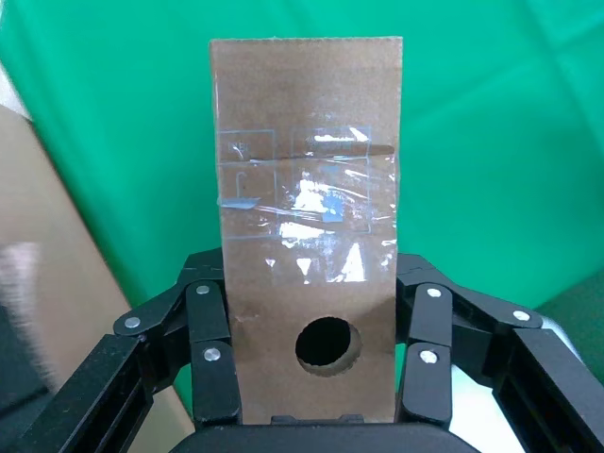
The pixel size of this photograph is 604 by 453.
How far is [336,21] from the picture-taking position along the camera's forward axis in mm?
272

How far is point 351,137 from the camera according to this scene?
11.5cm

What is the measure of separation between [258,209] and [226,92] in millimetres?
33

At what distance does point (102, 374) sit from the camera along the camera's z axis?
3.40 inches

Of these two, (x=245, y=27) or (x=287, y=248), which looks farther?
(x=245, y=27)

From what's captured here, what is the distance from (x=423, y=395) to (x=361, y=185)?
57 mm

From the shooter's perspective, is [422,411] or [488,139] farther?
[488,139]

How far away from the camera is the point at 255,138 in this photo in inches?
4.36

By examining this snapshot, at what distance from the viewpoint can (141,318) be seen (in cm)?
10.6

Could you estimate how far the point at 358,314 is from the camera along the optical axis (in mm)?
127

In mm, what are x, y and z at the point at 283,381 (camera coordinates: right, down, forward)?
(-6, 49, 127)

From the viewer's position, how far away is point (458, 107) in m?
0.292

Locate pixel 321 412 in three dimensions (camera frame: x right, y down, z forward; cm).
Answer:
(0.6, 5.9, 13.1)

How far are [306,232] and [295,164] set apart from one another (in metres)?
0.020

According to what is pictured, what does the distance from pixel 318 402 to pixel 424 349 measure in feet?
0.160

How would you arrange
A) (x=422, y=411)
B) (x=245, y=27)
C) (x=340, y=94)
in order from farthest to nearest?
(x=245, y=27) → (x=340, y=94) → (x=422, y=411)

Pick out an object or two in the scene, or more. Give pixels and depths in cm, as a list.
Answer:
- taped box (308, 189): 11.6 cm

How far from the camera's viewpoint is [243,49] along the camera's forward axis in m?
0.106
